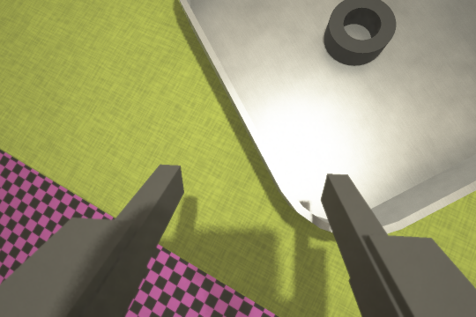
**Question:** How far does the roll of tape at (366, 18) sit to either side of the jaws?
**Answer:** 10.1 centimetres to the right.

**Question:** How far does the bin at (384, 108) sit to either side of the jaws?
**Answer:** 11.7 centimetres to the right.

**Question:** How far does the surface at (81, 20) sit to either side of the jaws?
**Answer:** 19.9 centimetres to the left.

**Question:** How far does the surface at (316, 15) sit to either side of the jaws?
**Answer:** 5.8 centimetres to the right.

